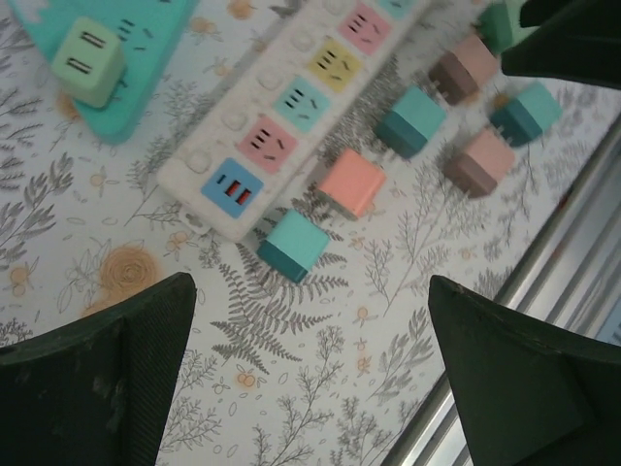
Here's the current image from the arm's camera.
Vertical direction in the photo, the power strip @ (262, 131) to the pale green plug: up.
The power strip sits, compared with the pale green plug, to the right in the photo.
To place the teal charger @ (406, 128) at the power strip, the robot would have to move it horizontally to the left in the image.
